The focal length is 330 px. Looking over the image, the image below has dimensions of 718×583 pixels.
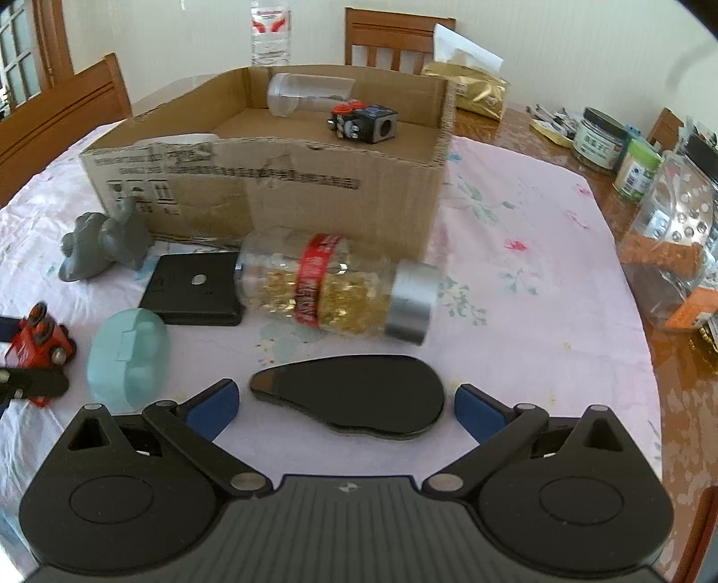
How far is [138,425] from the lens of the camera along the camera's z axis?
0.248ft

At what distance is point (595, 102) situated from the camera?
0.839 m

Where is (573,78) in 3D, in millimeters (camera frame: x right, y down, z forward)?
(847, -860, 807)

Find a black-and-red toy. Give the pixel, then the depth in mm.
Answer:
(364, 119), 265 mm

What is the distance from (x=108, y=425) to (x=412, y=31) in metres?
1.279

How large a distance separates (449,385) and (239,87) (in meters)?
0.391

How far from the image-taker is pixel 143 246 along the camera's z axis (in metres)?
0.196

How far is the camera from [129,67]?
108.4cm

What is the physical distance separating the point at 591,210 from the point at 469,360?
250mm

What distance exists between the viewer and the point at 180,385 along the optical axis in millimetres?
150

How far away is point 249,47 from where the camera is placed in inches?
39.72

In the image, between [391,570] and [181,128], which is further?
[181,128]

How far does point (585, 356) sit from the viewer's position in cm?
16.3

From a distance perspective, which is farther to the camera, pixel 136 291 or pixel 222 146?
pixel 136 291

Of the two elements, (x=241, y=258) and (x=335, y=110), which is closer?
(x=241, y=258)

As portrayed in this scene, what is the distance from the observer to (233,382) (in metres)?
0.128

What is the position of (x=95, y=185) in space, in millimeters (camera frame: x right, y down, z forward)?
(-191, -93, 186)

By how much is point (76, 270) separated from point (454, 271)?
0.254 m

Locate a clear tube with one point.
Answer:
[310,92]
